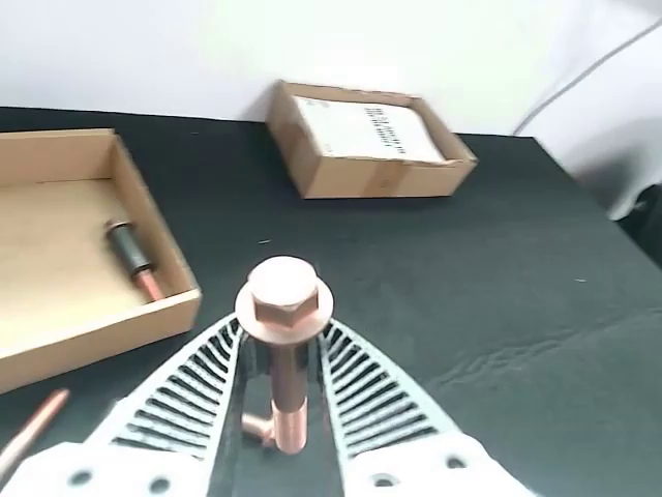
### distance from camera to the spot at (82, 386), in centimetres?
Approx. 25.0 cm.

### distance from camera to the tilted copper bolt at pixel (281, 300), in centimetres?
Approx. 10.5 cm.

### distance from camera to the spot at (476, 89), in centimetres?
Approx. 60.8 cm.

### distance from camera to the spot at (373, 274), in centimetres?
Approx. 40.3 cm.

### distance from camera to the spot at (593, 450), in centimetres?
Approx. 37.5 cm.

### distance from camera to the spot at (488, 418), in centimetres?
Approx. 35.6 cm.

